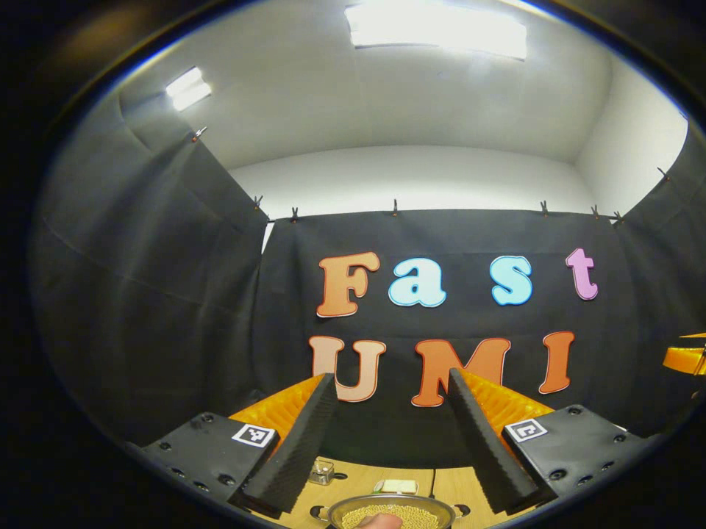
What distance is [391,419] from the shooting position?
0.551 meters

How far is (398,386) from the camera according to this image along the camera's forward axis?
0.586m

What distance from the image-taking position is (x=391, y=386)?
0.591m

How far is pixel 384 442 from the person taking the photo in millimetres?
517

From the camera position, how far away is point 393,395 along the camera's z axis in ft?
1.901

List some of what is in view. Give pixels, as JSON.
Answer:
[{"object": "pot", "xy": [391, 514]}]
